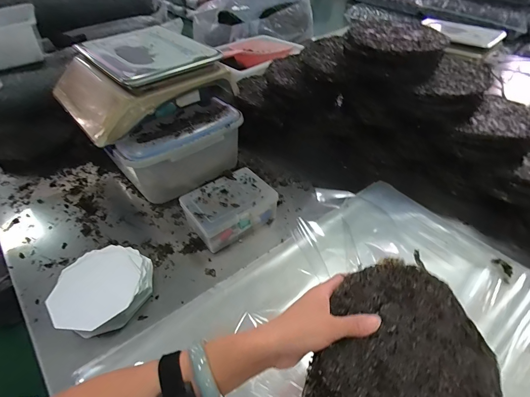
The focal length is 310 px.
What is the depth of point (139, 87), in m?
0.677
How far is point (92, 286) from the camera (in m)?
0.513
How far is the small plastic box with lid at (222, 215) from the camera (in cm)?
67.2
